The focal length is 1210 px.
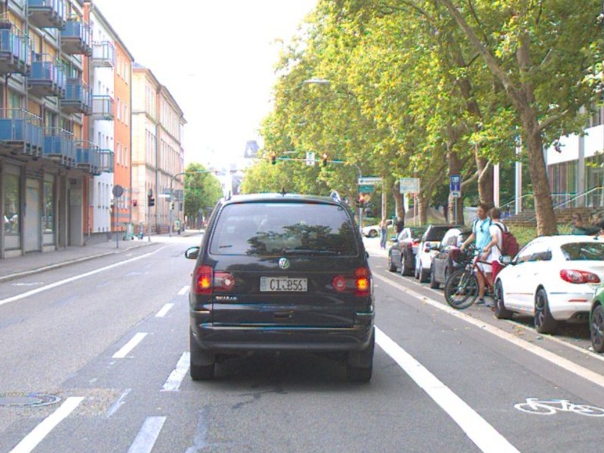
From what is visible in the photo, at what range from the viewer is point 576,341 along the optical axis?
16.5 meters

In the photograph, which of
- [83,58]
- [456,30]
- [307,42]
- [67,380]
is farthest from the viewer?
[307,42]

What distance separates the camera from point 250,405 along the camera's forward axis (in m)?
10.1

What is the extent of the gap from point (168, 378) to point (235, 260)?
1.65 meters

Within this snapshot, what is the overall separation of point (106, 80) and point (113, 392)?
205 feet

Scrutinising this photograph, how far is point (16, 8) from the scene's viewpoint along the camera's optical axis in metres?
45.4

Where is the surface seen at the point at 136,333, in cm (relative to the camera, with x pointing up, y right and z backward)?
(-136, -220, -1596)

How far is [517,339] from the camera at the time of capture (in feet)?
54.4

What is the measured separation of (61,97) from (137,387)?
41286 millimetres

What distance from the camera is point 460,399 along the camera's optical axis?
34.5ft

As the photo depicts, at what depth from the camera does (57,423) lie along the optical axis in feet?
29.2

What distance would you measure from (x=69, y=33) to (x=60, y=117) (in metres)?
3.72

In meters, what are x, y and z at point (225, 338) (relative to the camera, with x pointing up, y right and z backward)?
(-0.92, -0.66, -10.41)

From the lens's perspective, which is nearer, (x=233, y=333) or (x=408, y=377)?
(x=233, y=333)

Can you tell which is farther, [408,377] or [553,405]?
[408,377]

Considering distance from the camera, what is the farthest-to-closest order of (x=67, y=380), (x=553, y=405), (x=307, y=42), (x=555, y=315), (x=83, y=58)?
1. (x=307, y=42)
2. (x=83, y=58)
3. (x=555, y=315)
4. (x=67, y=380)
5. (x=553, y=405)

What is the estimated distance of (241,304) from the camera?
34.4 ft

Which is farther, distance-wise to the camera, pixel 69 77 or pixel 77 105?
pixel 69 77

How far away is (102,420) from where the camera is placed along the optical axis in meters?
9.10

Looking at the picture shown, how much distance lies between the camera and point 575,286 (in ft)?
56.1

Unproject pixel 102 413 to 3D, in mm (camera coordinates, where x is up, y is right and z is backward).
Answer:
(-1410, -1577, -9516)

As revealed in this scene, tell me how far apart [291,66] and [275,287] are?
67.7 m

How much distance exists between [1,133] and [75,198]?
77.8 ft
